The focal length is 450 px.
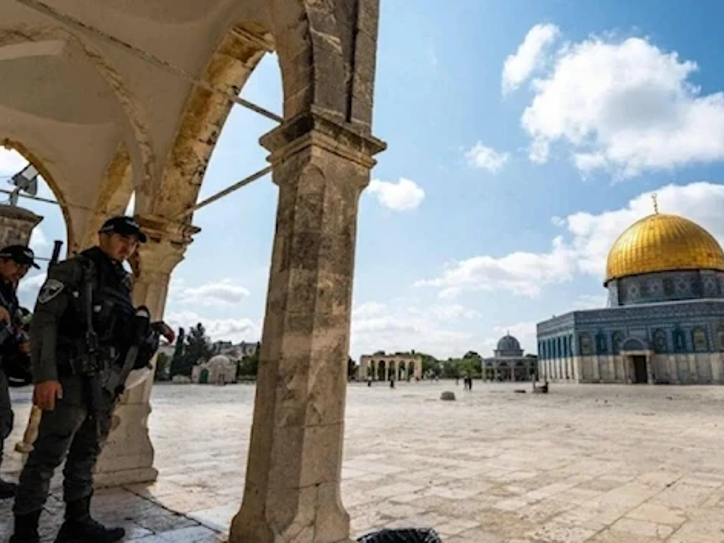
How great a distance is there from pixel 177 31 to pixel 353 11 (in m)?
2.51

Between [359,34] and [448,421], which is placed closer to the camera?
[359,34]

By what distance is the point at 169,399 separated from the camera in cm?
1740

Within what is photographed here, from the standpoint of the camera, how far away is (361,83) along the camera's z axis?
132 inches

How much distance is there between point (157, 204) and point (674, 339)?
137ft

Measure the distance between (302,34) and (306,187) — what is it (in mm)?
1225

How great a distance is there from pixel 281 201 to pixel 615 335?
42.8 m

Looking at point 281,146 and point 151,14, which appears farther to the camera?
point 151,14

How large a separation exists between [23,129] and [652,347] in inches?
1678

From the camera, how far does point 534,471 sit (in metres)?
5.06

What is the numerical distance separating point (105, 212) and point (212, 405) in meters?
10.1

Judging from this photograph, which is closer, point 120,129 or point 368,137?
point 368,137

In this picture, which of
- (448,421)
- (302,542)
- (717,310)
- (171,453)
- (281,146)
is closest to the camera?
(302,542)

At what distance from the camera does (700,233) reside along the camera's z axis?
3815cm

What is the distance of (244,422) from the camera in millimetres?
9689

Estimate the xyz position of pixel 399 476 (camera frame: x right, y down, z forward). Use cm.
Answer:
(39, 216, 472)

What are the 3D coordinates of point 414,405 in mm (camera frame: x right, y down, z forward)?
(1863, 4776, 15950)

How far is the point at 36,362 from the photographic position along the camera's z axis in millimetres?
2348

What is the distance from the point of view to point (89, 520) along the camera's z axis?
2682 millimetres

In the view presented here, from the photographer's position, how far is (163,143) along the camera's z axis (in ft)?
16.7

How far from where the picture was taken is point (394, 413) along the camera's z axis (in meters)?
12.7

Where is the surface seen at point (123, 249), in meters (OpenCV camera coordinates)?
(-1.55, -0.14, 2.88)

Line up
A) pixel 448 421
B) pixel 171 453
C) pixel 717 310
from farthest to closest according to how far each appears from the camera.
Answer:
pixel 717 310, pixel 448 421, pixel 171 453
